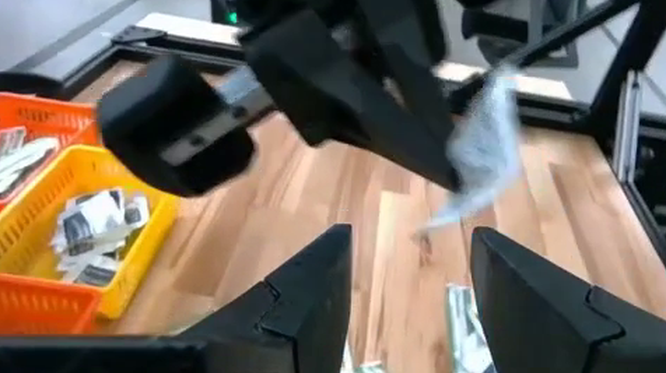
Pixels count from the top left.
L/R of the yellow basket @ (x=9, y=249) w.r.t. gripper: left
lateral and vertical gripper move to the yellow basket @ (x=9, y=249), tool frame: left: 298 mm / down: 120 mm
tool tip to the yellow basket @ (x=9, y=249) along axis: 214 mm
